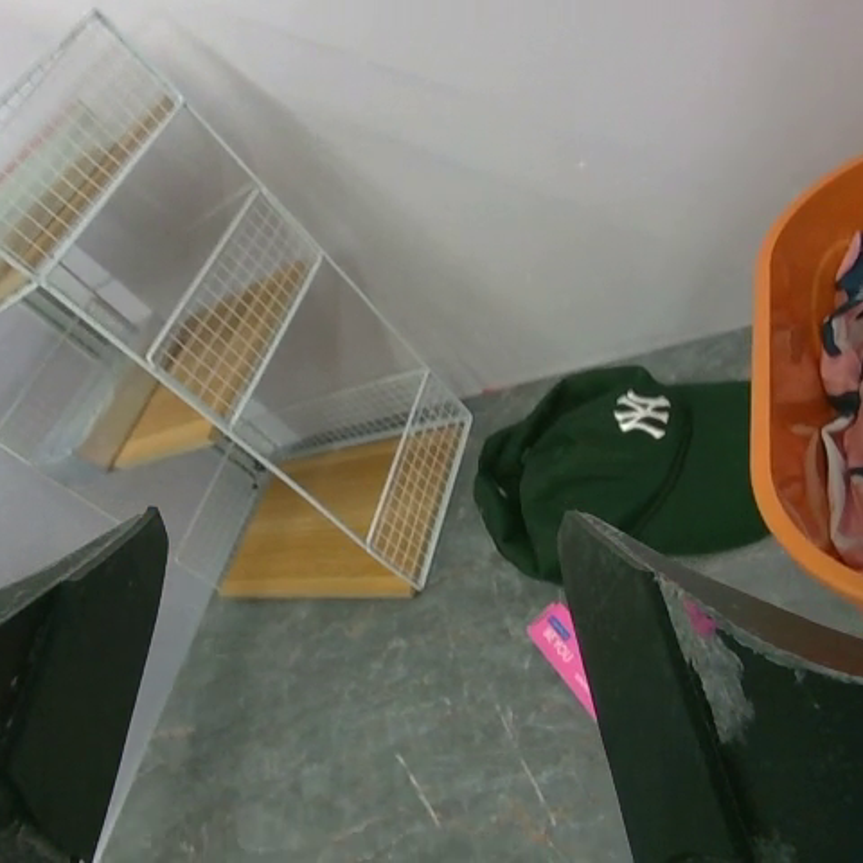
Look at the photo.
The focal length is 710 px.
Relative to the gripper, the pink box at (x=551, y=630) is on the right.
The pink box lies ahead of the gripper tips, along the gripper axis, by 12.8 cm.
